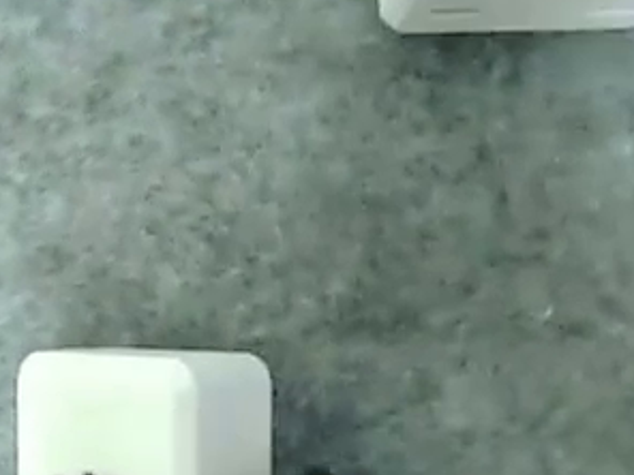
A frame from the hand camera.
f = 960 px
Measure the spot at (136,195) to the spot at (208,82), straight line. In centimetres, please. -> Roughly 2.0 centimetres
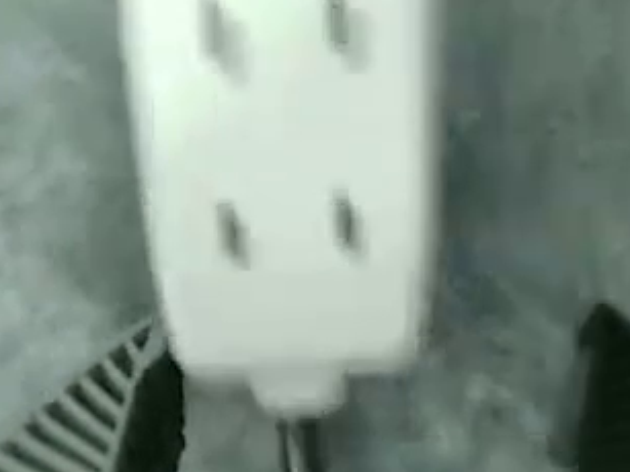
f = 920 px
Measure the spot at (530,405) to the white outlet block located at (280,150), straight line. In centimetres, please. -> Roughly 6.1 centimetres
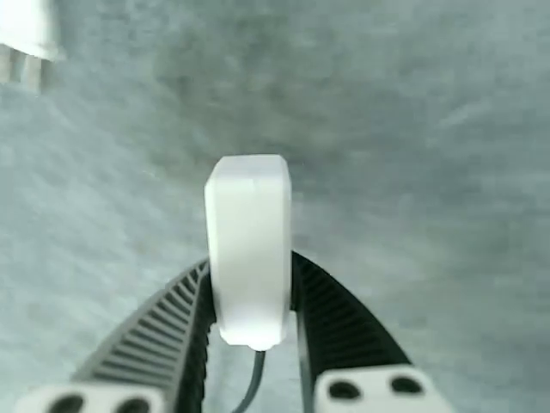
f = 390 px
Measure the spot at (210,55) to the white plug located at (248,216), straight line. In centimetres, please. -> Roughly 6.9 centimetres
